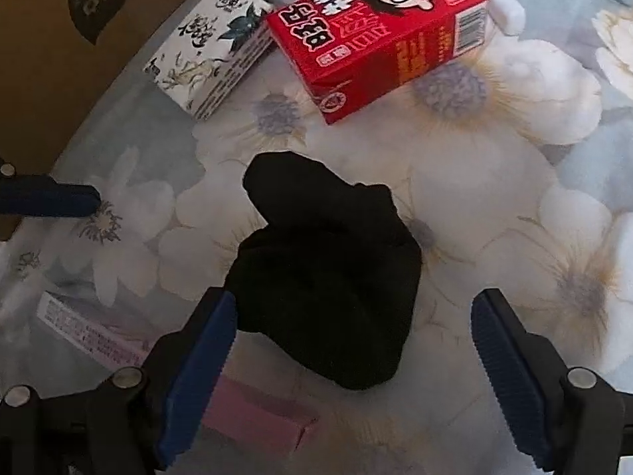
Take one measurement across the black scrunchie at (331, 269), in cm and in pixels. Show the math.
True size ≈ 6.0 cm
Edges: (292, 359), (349, 183)
Size in pixels = √((349 − 292)² + (359 − 183)²) = 185 px
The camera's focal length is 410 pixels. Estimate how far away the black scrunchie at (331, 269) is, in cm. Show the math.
Distance = focal length × true size ÷ size in pixels = 410 × 6.0 ÷ 185 = 13.3 cm
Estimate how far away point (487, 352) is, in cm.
9.5
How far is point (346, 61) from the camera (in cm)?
14.5
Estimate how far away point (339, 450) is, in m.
0.118
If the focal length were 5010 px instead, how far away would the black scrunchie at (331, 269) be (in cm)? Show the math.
Distance = focal length × true size ÷ size in pixels = 5010 × 6.0 ÷ 185 = 162.5 cm
